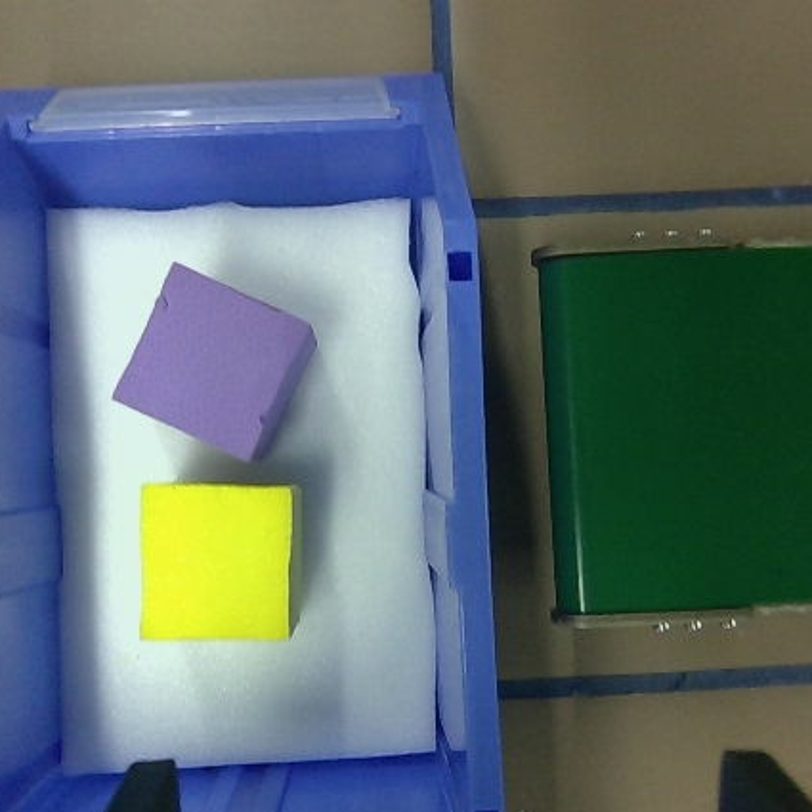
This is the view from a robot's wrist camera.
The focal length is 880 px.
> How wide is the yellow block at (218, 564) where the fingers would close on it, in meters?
0.06 meters
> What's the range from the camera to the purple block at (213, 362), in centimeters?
35 centimeters
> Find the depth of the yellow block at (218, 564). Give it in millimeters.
348 millimeters
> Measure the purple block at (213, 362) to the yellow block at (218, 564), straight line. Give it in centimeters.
8 centimeters
